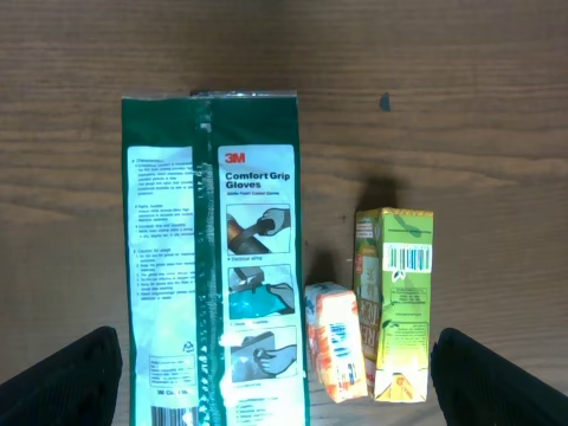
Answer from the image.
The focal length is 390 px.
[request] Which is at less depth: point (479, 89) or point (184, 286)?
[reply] Point (184, 286)
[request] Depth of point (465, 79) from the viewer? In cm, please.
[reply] 34.4 cm
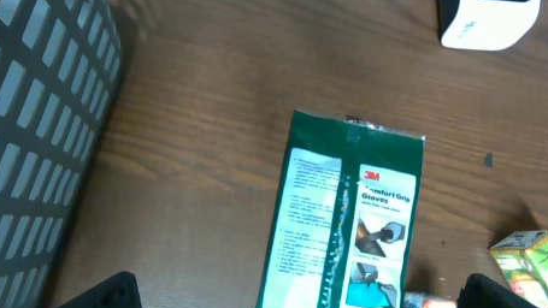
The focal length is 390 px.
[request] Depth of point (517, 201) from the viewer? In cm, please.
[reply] 40.2 cm
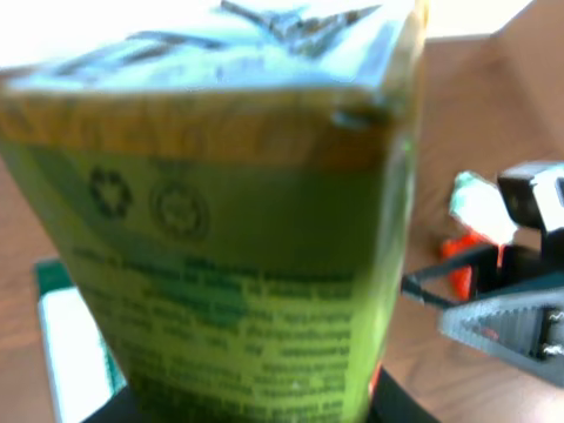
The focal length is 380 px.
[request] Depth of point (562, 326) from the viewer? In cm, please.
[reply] 22.5 cm
